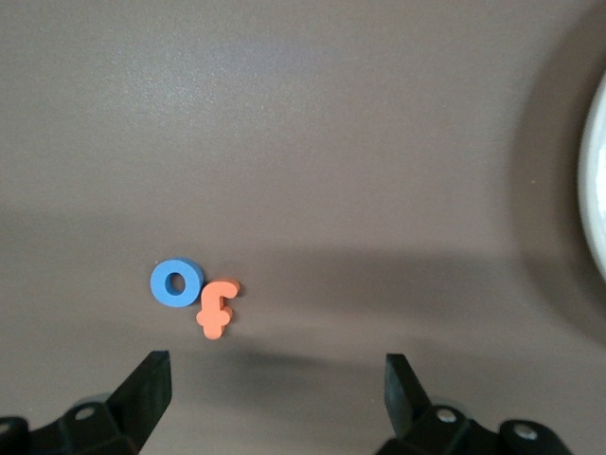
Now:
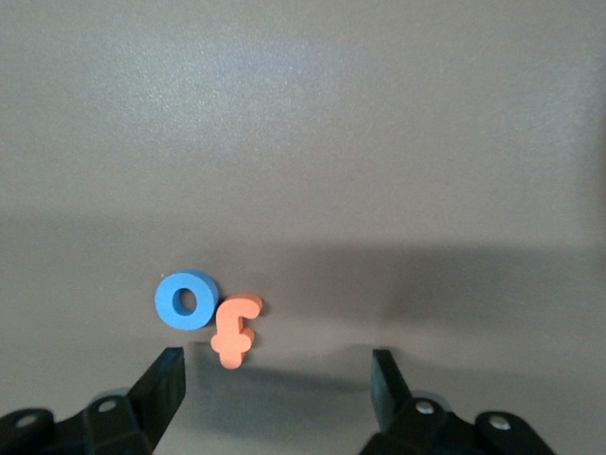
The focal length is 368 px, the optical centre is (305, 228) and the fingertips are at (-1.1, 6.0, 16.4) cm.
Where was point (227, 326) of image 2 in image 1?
[210, 304]
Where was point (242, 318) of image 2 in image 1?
[223, 297]
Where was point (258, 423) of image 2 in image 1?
[235, 386]
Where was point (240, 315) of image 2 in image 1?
[220, 295]
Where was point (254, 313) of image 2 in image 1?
[232, 294]
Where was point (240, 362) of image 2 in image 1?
[220, 334]
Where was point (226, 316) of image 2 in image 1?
[209, 296]
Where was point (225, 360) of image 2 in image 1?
[208, 332]
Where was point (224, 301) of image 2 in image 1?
[208, 284]
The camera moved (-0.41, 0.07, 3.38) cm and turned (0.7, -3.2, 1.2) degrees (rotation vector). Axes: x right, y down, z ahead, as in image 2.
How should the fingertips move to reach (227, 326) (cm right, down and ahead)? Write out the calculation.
Match in image 1: (210, 304)
Lens distortion: small
Without the rotation = (210, 304) rotated by (-0.7, 3.2, -1.2) degrees = (233, 309)
Parallax in y = 309 - 326 = -17 px
Pixels from centre = 309 - 228 = 81 px
Depth = (focal length * move down - pixels from centre * move ahead) / parallax = (368 * 0.07 - 81 * 3.38) / (-17) = (25.76 - 273.78) / (-17) = -248.02 / (-17) = 14.6 cm
Right of the camera = (x - centre x) * depth / focal length = (227 - 305) * 14.6 / 368 = -3.1 cm
Down from the camera = (y - centre y) * depth / focal length = (326 - 228) * 14.6 / 368 = 3.9 cm
From the fingertips = (right, down, depth) - fingertips = (-3.1, 3.9, 14.6) - (-1.1, 6.0, 16.4) = (-2.0, -2.1, -1.8) cm
If I closed now, would that point be between the fingertips? no
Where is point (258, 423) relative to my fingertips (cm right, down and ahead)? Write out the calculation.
Match in image 1: (235, 386)
Lens distortion: small
Without the rotation = (235, 386) rotated by (-0.7, 3.2, -1.2) degrees = (259, 391)
Parallax in y = 391 - 423 = -32 px
Pixels from centre = 391 - 228 = 163 px
Depth = (focal length * move down - pixels from centre * move ahead) / parallax = (368 * 0.07 - 163 * 3.38) / (-32) = (25.76 - 550.94) / (-32) = -525.18 / (-32) = 16.4 cm
Right of the camera = (x - centre x) * depth / focal length = (258 - 305) * 16.4 / 368 = -2.1 cm
Down from the camera = (y - centre y) * depth / focal length = (423 - 228) * 16.4 / 368 = 8.7 cm
From the fingertips = (right, down, depth) - fingertips = (-2.1, 8.7, 16.4) - (-1.1, 6.0, 16.4) = (-1.0, 2.7, 0.0) cm
If I closed now, would that point be between the fingertips? no
